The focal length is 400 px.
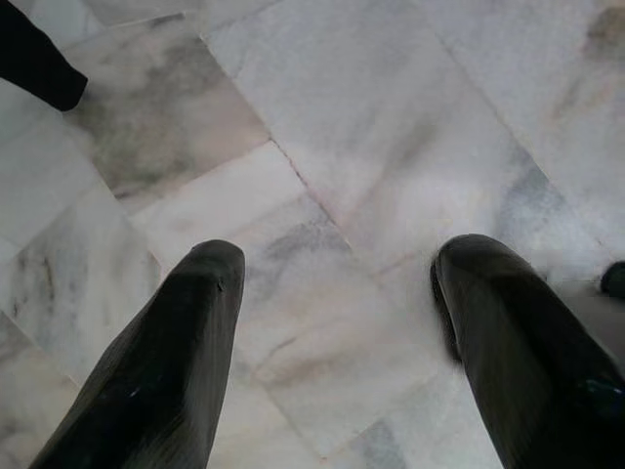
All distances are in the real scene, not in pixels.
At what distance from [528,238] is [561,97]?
0.750ft

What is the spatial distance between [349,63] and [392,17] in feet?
0.334

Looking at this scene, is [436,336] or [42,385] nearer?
[436,336]

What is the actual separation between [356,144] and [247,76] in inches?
8.88

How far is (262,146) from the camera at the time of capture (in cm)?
68.4

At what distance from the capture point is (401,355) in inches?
25.71

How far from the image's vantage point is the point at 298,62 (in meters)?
0.674

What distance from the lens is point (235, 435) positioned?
69.5 centimetres

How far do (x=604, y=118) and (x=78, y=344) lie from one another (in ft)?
3.245

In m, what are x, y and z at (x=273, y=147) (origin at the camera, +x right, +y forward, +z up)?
(-0.077, 0.681, 0.151)

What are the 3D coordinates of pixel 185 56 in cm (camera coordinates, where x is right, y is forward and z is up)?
(-24.0, 70.4, 32.0)

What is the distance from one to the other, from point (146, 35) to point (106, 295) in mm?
482

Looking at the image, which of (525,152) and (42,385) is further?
(42,385)

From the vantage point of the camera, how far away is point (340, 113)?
26.18 inches

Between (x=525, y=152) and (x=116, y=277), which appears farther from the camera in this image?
(x=116, y=277)

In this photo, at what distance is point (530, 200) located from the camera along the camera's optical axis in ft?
2.066

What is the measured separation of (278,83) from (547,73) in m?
0.433

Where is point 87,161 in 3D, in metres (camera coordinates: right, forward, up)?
(-0.435, 0.739, 0.139)

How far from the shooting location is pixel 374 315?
25.92 inches

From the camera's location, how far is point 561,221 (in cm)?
62.5

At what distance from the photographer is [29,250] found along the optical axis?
2.500 ft
